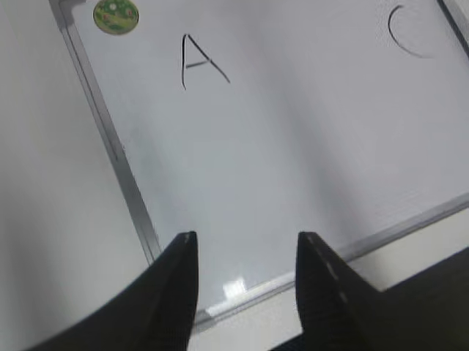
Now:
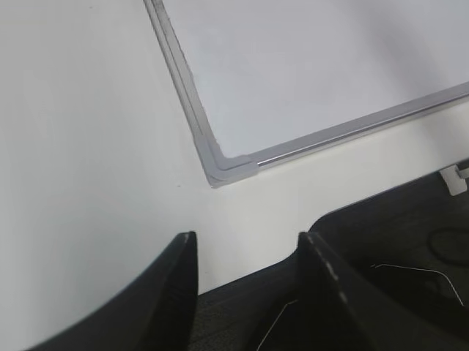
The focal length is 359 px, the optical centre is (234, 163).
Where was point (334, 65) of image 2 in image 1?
[280, 214]
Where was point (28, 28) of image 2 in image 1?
out of view
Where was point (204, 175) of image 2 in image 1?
hidden
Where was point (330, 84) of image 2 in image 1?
[276, 234]
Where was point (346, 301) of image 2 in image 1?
on the gripper
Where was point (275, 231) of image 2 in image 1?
out of view
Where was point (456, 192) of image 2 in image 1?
hidden
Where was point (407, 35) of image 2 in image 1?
[341, 182]
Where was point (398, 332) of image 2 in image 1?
on the gripper
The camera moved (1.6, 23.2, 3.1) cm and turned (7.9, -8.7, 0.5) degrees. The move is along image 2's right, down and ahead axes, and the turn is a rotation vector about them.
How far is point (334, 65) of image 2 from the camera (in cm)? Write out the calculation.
Same point in image 1: (280, 214)
Lens distortion: small
Corrected for the turn = (280, 214) rotated by (-7.9, 8.7, -0.5) degrees = (340, 268)
Disparity in y = 268 - 65 = 203 px
Pixels from centre = 268 - 163 = 105 px
Depth = (focal length * move down - pixels from centre * move ahead) / disparity = (359 * 23.2 - 105 * 3.1) / 203 = (8328.8 - 325.5) / 203 = 8003.3 / 203 = 39.4 cm
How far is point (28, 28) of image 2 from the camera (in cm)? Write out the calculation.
Same point in image 1: out of view, so can't triangulate
Estimated depth: about 40.0 cm
